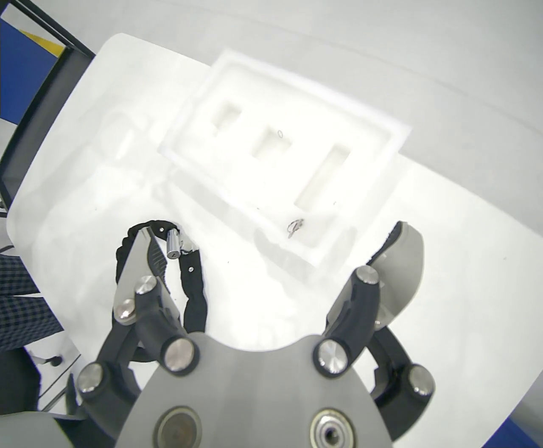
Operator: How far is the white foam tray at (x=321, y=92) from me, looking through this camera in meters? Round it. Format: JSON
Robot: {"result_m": 0.27}
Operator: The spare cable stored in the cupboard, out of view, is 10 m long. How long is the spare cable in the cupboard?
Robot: 10 m
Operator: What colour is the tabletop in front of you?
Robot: The tabletop is white.
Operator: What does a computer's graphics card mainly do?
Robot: It processes and produces the images shown on the display.
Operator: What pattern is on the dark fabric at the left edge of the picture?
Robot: The fabric has a checked pattern.
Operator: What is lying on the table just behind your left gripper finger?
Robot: It is a black strap or band with a small silver metal piece attached.
